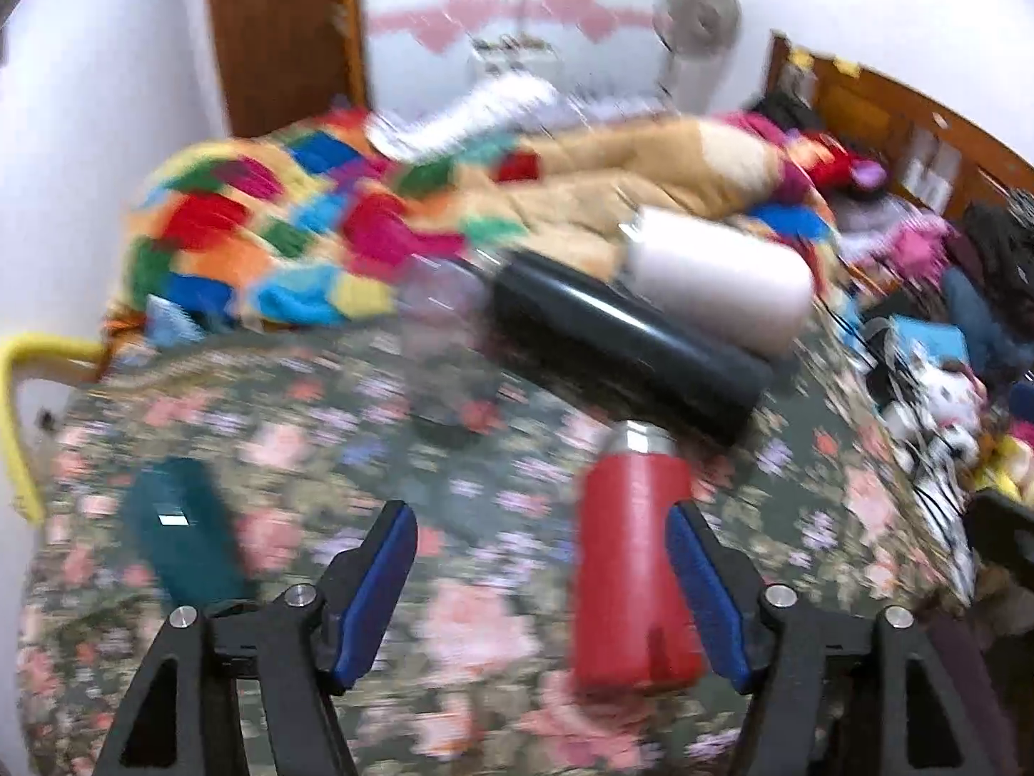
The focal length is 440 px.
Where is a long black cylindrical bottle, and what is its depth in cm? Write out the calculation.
Pixel: (582, 327)
Edge pixels: (606, 383), (644, 301)
Size in the image = √((644 - 606)² + (383 - 301)²) = 90 px
Physical size ≈ 5.5 cm
Distance from the camera = focal length × physical size / size in the image = 440 × 5.5 / 90 = 26.9 cm
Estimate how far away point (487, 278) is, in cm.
27.9
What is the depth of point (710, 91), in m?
1.590
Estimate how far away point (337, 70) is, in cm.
177.1
